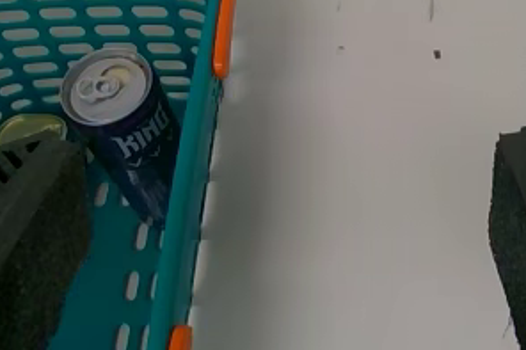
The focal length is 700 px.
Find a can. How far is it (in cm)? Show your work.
Position in the image: (116, 105)
Endpoints: (97, 156), (168, 105)
Span in the image = sqrt((168 - 97)^2 + (156 - 105)^2) = 87 px
Physical span ≈ 5.2 cm
Depth = focal length * physical span / span in the image = 700 * 5.2 / 87 = 41.8 cm
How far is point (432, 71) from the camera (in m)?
0.411
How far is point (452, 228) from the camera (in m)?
0.358
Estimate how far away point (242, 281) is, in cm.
35.0
